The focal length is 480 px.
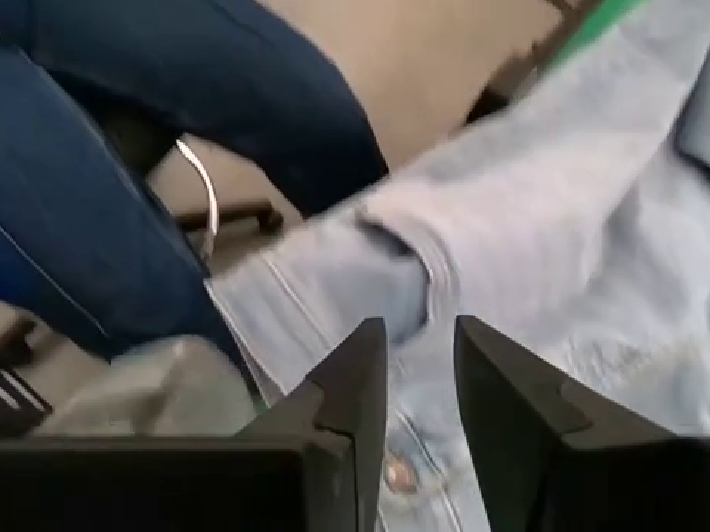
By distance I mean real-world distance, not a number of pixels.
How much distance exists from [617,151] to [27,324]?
1116 mm

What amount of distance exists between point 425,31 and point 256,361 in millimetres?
1384

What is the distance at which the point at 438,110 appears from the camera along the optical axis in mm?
1334

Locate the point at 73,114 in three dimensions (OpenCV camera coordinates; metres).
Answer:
(-0.271, -0.146, 0.467)

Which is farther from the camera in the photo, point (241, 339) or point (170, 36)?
point (170, 36)

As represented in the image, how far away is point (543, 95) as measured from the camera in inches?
14.44

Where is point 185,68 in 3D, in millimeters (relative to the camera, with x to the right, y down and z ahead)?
(-175, -205, 499)

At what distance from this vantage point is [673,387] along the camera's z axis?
30.4 centimetres

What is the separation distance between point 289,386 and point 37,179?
1.035 feet

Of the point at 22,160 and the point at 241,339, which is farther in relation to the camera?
the point at 22,160

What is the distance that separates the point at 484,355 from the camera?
0.08 metres

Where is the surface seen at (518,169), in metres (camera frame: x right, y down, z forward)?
(0.116, -0.069, 0.335)

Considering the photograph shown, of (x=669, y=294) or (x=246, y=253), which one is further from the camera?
(x=246, y=253)

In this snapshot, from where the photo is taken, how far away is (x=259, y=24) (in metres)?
0.52

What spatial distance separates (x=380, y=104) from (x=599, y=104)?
101.6 centimetres

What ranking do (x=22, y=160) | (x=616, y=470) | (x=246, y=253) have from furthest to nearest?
(x=246, y=253) → (x=22, y=160) → (x=616, y=470)

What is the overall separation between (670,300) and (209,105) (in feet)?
1.56

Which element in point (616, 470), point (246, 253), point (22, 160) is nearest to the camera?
point (616, 470)

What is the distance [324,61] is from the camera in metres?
0.57

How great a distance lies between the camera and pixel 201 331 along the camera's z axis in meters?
0.49

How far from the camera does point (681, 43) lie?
14.12 inches

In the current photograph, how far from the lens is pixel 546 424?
6.2cm

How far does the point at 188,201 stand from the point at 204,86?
0.66m
